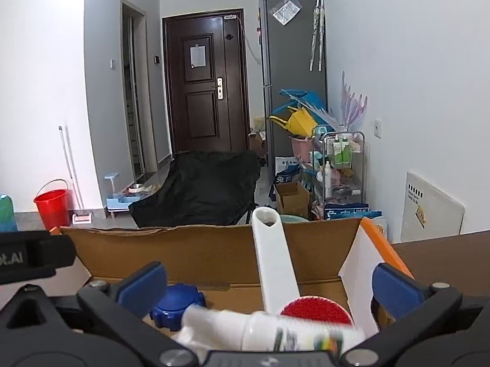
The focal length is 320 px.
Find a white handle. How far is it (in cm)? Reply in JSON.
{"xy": [274, 257], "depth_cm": 23.7}
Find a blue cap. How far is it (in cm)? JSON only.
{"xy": [174, 308], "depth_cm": 24.9}
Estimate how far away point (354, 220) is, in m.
0.289
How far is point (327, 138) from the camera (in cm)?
173.4
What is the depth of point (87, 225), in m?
2.301
